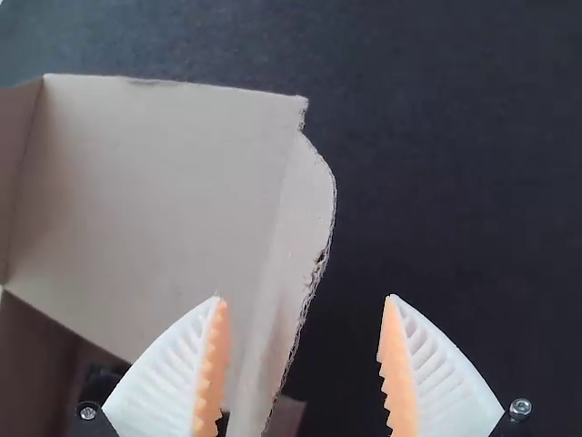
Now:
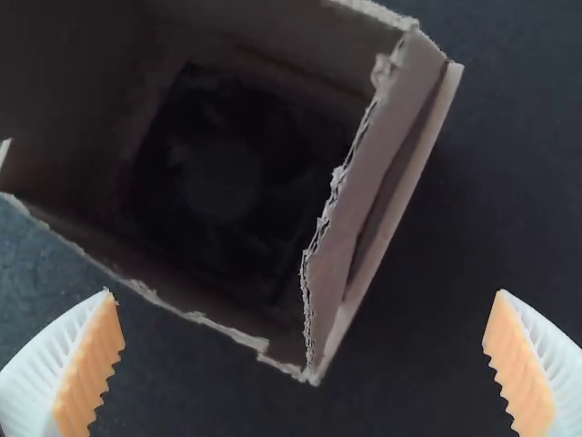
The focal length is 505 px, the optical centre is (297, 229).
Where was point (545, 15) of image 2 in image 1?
[421, 217]
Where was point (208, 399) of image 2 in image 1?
out of view
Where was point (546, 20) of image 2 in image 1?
[423, 223]
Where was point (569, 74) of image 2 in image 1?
[452, 283]
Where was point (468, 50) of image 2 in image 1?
[334, 295]
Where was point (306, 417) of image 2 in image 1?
out of view
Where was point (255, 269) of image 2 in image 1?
out of view
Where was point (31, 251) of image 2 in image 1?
out of view
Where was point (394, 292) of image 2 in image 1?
out of view
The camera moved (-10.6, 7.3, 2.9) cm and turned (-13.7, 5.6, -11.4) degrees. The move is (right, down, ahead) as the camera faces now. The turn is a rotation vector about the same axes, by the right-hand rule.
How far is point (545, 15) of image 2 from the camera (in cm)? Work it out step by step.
Match in image 1: (421, 217)
Lens distortion: too large to triangulate
Depth by eye ≈ 25.0 cm
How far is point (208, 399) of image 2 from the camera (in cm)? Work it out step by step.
Match in image 1: out of view, so can't triangulate
Depth by eye ≈ 26.1 cm
